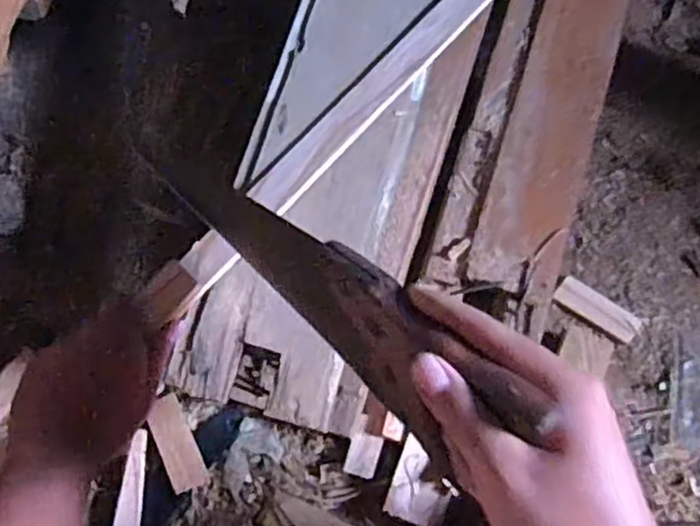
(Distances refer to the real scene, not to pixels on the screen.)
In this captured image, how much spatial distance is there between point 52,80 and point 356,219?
1.607 feet

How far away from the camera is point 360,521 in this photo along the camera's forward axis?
2.043 feet

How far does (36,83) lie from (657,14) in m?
0.83

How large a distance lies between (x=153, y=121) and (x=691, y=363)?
0.66 metres

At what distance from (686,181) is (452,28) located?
0.38m

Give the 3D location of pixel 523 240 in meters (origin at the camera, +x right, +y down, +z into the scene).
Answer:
(0.177, -0.023, 0.705)

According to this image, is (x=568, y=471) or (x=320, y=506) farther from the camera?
(x=320, y=506)

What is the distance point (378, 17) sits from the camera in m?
0.64

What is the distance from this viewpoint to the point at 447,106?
707mm

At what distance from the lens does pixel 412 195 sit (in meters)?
0.68

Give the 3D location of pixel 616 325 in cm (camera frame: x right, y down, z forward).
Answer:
(28.7, 6.7, 74.2)

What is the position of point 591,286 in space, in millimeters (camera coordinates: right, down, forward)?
(265, 26, 760)

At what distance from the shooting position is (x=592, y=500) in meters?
0.30

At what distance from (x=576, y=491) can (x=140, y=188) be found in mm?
609

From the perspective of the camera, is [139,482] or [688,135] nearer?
[139,482]

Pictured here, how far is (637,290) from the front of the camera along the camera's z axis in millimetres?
761

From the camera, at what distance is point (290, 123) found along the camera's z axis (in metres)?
0.61

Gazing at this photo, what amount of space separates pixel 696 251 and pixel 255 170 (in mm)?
518

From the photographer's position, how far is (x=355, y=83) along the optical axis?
0.62 meters

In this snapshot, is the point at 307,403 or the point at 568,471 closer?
the point at 568,471

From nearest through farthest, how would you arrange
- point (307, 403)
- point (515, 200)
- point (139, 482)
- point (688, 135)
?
point (307, 403) < point (139, 482) < point (515, 200) < point (688, 135)

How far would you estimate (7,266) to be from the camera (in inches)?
29.08

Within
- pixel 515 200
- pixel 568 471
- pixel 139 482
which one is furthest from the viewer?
pixel 515 200
